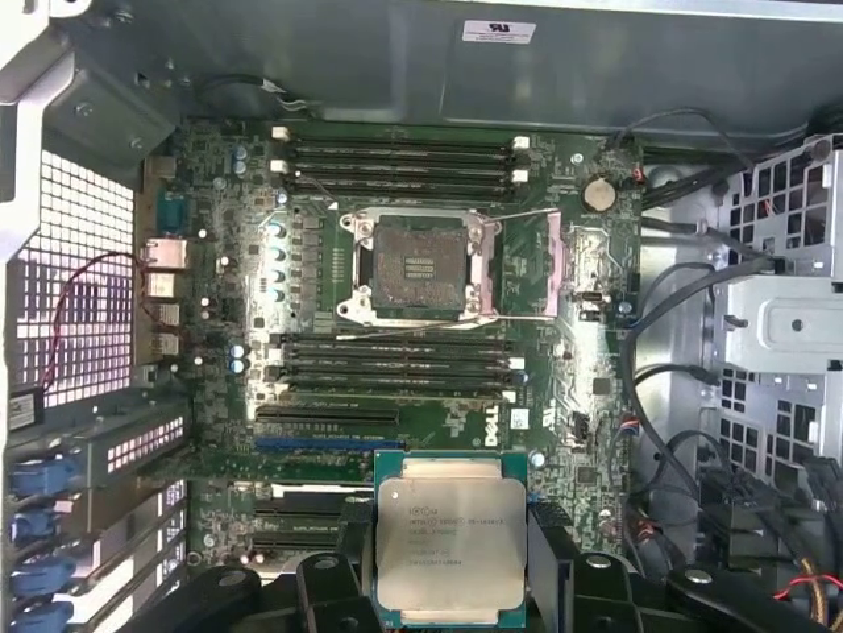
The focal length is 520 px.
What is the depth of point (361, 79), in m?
0.281
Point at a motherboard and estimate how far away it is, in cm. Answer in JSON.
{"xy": [411, 289], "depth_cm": 33.4}
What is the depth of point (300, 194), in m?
0.333
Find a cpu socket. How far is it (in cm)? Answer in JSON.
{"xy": [419, 263], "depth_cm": 33.4}
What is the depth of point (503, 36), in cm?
22.8
